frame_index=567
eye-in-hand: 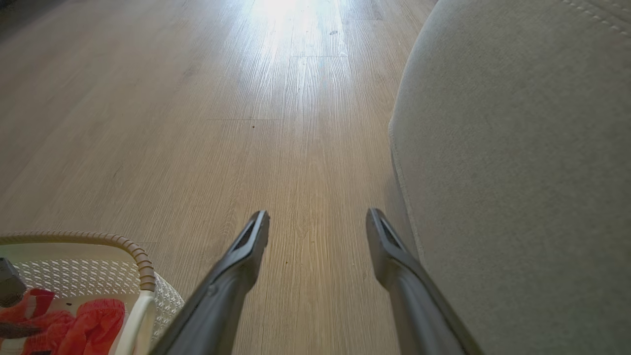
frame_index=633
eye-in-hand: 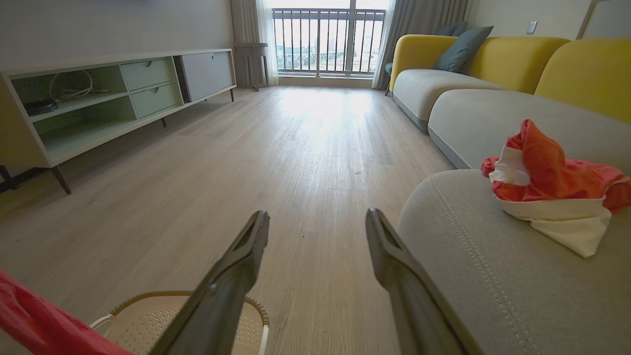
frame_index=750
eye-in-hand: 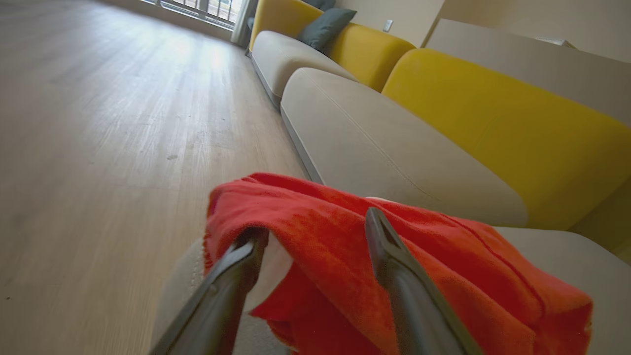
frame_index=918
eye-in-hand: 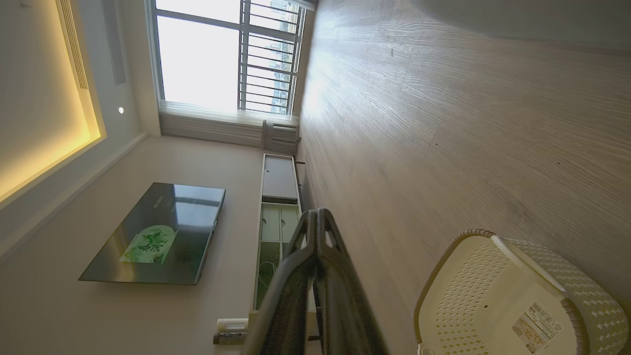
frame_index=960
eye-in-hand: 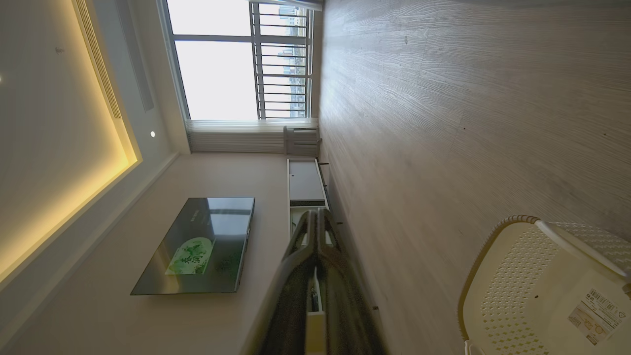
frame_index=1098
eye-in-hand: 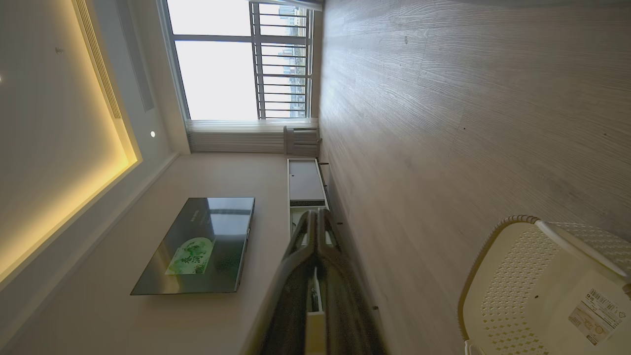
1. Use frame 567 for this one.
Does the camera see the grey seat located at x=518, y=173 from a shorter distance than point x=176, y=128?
yes
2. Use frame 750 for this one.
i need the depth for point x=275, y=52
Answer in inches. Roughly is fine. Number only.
62
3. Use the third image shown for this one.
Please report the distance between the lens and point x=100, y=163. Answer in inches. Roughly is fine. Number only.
27
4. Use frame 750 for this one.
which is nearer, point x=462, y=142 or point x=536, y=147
point x=536, y=147
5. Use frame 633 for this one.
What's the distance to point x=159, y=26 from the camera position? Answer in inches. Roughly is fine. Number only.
76
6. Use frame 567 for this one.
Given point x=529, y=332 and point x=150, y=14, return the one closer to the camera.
point x=529, y=332
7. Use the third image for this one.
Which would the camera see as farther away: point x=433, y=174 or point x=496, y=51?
point x=496, y=51
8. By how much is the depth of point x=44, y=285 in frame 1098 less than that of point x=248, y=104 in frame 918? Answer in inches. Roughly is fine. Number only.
90
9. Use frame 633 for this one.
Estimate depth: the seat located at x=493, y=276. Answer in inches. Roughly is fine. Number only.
11
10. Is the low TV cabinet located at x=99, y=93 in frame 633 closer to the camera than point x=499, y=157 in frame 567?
no
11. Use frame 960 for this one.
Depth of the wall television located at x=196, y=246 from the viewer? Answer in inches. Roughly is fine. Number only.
81
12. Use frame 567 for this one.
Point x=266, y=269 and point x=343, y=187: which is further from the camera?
point x=343, y=187
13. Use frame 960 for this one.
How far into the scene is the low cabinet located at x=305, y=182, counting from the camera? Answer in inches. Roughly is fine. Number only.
94
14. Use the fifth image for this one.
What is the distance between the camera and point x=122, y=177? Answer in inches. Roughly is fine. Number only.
111
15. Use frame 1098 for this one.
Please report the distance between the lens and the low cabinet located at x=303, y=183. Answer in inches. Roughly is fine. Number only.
93
